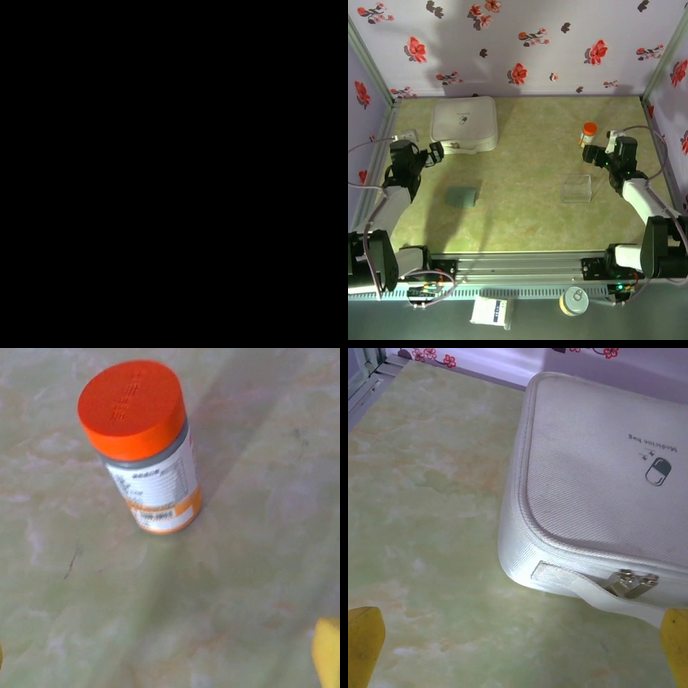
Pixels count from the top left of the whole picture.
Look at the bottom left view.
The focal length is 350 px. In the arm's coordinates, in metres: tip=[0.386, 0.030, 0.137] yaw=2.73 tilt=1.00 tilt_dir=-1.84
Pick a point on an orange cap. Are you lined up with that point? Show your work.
Orange cap: pixel (142, 449)
Spot straight below the gripper: (205, 679)
Error right in the image ~ -0.010 m
Error up in the image ~ 0.090 m
Image right, in the arm's axes = (cos(yaw), sin(yaw)) = (cos(2.73), sin(2.73)) = (-0.916, 0.400)
Image up, in the arm's axes = (-sin(yaw), cos(yaw)) = (-0.400, -0.916)
Move = error right * image right + error up * image up = -0.010 * (-0.916, 0.400) + 0.090 * (-0.400, -0.916) = (-0.027, -0.086) m
Target = tip + move = (0.386, 0.030) + (-0.027, -0.086) = (0.359, -0.056) m
Distance to move = sqrt((-0.027)**2 + (-0.086)**2) = 0.090 m
Lined up (within 0.02 m)? 0.090 >= 0.02, so no
